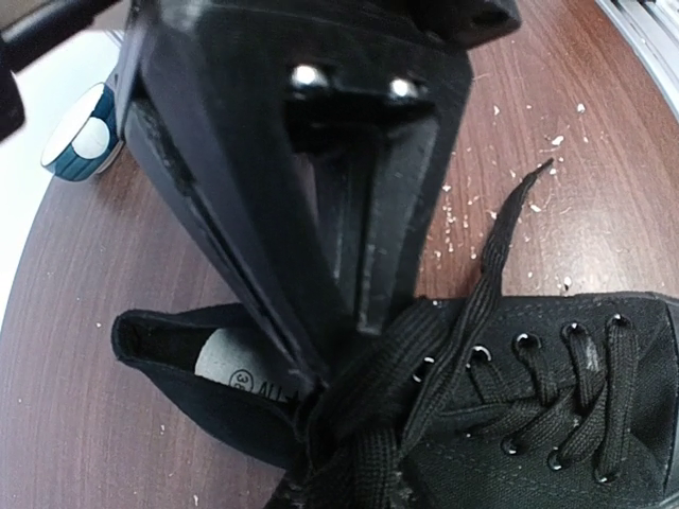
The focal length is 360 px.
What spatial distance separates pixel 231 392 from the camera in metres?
0.117

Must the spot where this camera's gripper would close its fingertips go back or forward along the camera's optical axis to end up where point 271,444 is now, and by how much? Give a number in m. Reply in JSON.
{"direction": "forward", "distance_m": 0.024}

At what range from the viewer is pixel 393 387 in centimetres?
7.7

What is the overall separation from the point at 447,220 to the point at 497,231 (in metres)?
0.026

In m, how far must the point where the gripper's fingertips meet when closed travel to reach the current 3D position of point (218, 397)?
0.056

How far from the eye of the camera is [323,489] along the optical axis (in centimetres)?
6.7

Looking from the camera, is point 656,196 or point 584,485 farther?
point 656,196

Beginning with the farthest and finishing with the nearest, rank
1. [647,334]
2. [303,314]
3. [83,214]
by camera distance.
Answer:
[83,214]
[647,334]
[303,314]

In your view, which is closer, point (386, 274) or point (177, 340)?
point (386, 274)

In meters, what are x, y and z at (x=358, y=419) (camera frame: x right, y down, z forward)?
(0.002, 0.036, 0.078)

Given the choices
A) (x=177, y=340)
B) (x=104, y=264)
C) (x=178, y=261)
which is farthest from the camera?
(x=104, y=264)

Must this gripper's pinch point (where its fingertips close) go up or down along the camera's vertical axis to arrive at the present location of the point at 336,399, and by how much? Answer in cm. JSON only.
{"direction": "up", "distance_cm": 2.3}

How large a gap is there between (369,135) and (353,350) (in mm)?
45

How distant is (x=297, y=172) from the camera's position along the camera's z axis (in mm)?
51

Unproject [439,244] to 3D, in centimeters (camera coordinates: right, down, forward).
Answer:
(4.4, -1.0, 16.8)

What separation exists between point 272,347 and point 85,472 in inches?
8.01

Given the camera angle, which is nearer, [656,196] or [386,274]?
[386,274]

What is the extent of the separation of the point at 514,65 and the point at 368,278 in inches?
8.33

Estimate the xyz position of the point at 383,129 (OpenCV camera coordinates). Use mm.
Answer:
(7, -28, 69)

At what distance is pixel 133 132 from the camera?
0.068 metres

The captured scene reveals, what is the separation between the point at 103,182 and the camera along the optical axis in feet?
1.034

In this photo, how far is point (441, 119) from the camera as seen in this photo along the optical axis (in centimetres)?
6.7

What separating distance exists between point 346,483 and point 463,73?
0.092m

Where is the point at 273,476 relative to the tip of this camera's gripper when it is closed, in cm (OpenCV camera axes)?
(-3.7, 4.8, 5.6)

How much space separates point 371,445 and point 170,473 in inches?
6.37

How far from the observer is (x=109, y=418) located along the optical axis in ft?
0.641

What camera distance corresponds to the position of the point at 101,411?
0.657 feet
